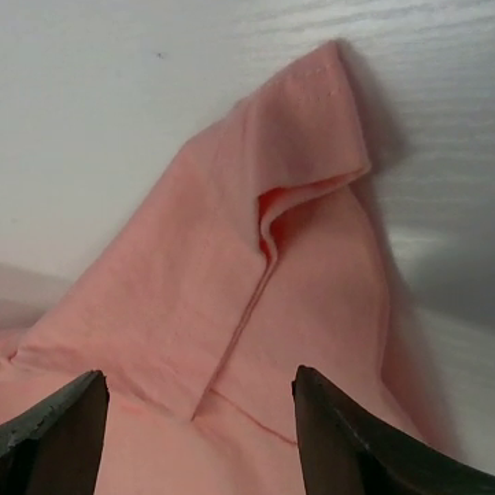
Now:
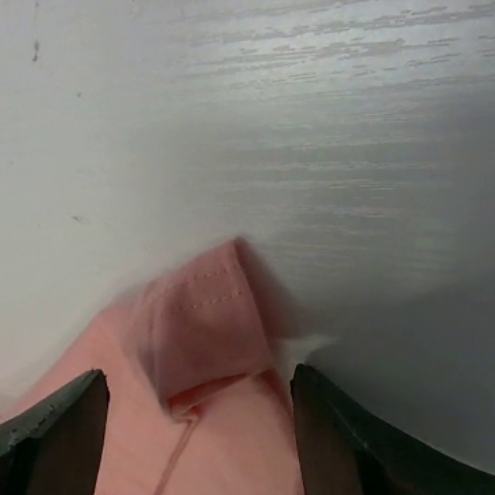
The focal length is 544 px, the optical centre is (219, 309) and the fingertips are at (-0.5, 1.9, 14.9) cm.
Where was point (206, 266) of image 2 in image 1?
[305, 65]
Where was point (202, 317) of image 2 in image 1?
[299, 114]
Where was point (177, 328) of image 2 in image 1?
[273, 127]
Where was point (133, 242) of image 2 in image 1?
[223, 65]
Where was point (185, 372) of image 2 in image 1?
[278, 171]
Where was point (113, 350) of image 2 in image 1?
[196, 179]
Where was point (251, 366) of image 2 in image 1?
[347, 171]
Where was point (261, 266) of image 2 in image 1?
[363, 69]
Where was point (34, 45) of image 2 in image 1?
out of view
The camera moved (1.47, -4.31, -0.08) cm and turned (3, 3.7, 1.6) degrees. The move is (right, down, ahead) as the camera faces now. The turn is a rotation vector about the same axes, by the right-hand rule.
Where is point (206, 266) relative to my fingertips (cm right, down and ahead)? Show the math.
Match in image 1: (305, 65)
Lens distortion: small
Corrected for the turn = (305, 65) rotated by (-3, -3.7, -1.6) degrees = (262, 98)
Disparity in y = 98 - 266 = -168 px
Pixels from centre = 98 - 309 = -211 px
Depth = (focal length · move down - pixels from centre · move ahead) / disparity = (544 · (-4.31) - (-211) · (-0.08)) / (-168) = (-2344.64 - 16.88) / (-168) = -2361.52 / (-168) = 14.1 cm
Right of the camera = (x - centre x) · depth / focal length = (206 - 219) · 14.1 / 544 = -0.3 cm
Down from the camera = (y - centre y) · depth / focal length = (266 - 309) · 14.1 / 544 = -1.1 cm
From the fingertips = (right, down, depth) - fingertips = (-0.3, -1.1, 14.1) - (-0.5, 1.9, 14.9) = (0.2, -3.0, -0.8) cm
Would the fingertips close on that exact spot? no
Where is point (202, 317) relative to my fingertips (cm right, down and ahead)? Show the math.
Match in image 1: (299, 114)
Lens distortion: small
Corrected for the turn = (299, 114) rotated by (-3, -3.7, -1.6) degrees = (257, 145)
Disparity in y = 145 - 317 = -172 px
Pixels from centre = 145 - 309 = -164 px
Depth = (focal length · move down - pixels from centre · move ahead) / disparity = (544 · (-4.31) - (-164) · (-0.08)) / (-172) = (-2344.64 - 13.12) / (-172) = -2357.76 / (-172) = 13.7 cm
Right of the camera = (x - centre x) · depth / focal length = (202 - 219) · 13.7 / 544 = -0.4 cm
Down from the camera = (y - centre y) · depth / focal length = (317 - 309) · 13.7 / 544 = 0.2 cm
From the fingertips = (right, down, depth) - fingertips = (-0.4, 0.2, 13.7) - (-0.5, 1.9, 14.9) = (0.1, -1.7, -1.2) cm
Would the fingertips close on that exact spot? no
